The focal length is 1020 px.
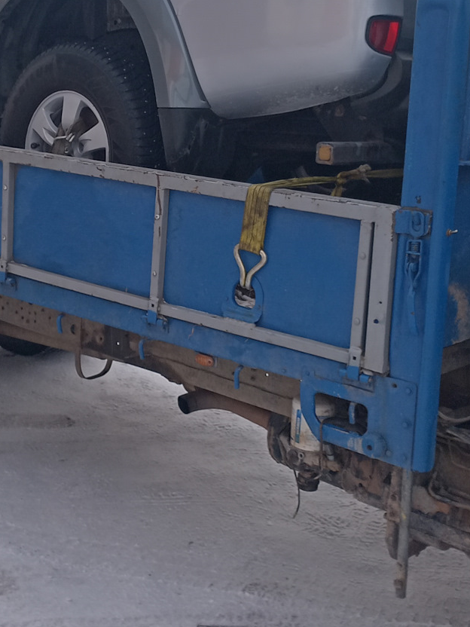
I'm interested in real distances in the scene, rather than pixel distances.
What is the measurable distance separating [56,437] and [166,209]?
7.59 feet

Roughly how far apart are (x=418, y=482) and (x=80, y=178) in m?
1.30

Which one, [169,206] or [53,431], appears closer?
[169,206]

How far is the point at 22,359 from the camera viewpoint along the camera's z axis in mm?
5937

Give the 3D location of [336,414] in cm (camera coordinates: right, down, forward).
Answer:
(26, 26, 276)

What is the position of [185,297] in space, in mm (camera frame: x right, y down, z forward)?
(-139, -45, 2894)

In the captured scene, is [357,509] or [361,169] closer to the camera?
[361,169]

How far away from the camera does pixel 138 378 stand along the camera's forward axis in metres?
5.82

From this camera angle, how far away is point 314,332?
8.68 ft

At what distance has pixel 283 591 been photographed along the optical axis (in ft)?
12.0

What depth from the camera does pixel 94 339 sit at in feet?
11.2

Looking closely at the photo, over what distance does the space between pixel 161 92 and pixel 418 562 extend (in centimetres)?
196

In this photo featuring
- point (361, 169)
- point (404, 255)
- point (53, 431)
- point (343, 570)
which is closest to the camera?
point (404, 255)

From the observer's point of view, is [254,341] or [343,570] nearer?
[254,341]

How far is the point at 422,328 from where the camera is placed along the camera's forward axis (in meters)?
2.49

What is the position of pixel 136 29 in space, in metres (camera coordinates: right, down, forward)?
(-0.33, -0.96, 3.35)

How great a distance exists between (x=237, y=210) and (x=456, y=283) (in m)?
0.60

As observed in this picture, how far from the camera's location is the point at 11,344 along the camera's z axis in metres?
5.76

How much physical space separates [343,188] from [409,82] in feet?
1.25

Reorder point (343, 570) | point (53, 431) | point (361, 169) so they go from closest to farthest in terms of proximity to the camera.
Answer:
point (361, 169) < point (343, 570) < point (53, 431)

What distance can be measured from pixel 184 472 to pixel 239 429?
0.62 m

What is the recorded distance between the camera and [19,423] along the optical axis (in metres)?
5.02

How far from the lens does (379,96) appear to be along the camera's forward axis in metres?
2.94
